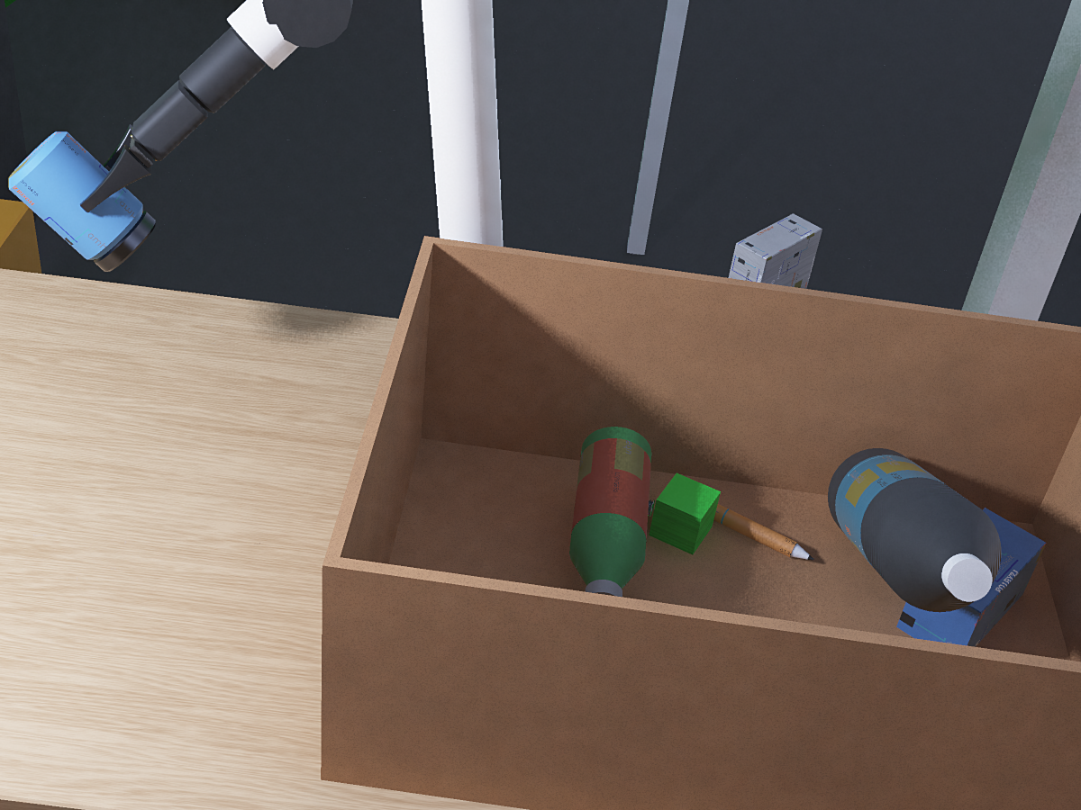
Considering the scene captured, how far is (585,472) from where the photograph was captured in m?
1.173

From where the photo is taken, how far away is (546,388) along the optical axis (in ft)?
4.111

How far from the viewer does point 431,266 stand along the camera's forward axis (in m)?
1.184

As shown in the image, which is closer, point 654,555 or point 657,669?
point 657,669

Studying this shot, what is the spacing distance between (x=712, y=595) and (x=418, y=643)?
0.362m

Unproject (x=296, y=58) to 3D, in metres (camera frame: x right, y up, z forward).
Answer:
(-0.691, 0.984, 3.910)

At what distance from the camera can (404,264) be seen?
10.296 feet

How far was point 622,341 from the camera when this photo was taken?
1.213 metres

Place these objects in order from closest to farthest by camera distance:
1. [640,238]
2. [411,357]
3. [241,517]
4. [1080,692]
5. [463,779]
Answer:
1. [1080,692]
2. [463,779]
3. [411,357]
4. [241,517]
5. [640,238]

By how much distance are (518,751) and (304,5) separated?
0.626 m

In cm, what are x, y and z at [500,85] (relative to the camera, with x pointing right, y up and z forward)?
(-11.3, 90.4, 390.4)

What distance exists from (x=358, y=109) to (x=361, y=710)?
2.959 meters

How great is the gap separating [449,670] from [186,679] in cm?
25.9

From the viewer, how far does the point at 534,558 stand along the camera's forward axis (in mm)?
1194

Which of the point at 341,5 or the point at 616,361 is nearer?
the point at 341,5

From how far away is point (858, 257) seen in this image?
3.367 m

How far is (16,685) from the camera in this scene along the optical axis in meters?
1.036
